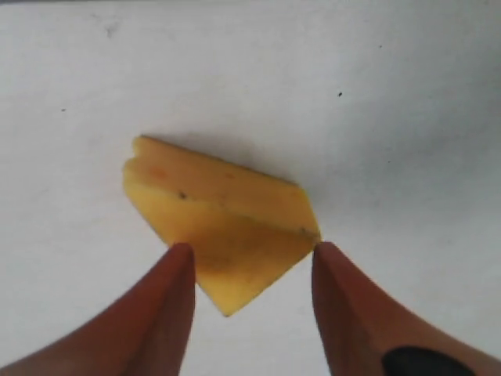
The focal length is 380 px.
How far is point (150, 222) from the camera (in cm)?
12.0
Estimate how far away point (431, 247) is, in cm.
19.2
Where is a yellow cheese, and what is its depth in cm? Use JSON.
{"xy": [247, 222], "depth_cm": 12.4}
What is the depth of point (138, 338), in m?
0.07
